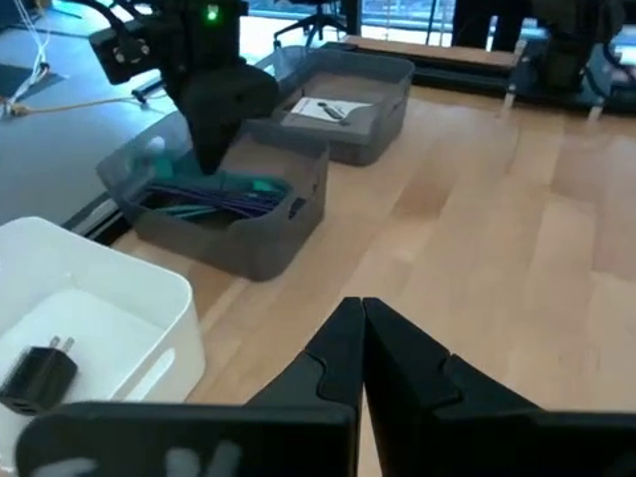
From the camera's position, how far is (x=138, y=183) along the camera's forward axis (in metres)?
0.452

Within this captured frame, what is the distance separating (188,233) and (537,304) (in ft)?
1.031

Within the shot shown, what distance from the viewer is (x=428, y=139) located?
1.918 ft

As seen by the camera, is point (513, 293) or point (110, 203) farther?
point (110, 203)

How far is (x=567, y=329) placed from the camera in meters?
0.352

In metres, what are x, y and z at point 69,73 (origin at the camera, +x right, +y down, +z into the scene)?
(-2.017, -1.338, 3.420)

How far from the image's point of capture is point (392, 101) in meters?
0.515

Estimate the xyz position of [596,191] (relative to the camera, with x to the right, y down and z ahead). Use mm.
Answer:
(312, -53, 485)

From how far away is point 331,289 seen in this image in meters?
0.391

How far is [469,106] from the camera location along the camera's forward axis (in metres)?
0.654

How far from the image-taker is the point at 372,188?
505 mm

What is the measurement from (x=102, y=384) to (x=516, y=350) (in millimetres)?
322

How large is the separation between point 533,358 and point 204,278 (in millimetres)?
289

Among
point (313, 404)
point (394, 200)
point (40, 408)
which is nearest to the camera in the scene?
point (313, 404)

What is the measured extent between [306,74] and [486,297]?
18.10 inches

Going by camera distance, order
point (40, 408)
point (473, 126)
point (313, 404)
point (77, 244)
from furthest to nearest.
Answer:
point (473, 126), point (77, 244), point (40, 408), point (313, 404)

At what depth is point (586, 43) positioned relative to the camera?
55.4 centimetres

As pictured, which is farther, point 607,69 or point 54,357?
point 607,69

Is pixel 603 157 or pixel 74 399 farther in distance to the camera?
pixel 603 157

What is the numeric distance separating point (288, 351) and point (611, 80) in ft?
2.067

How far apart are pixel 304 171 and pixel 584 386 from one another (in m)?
0.335

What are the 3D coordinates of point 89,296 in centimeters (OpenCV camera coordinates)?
(-21.2, 5.3, 39.0)

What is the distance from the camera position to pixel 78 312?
37.7 cm
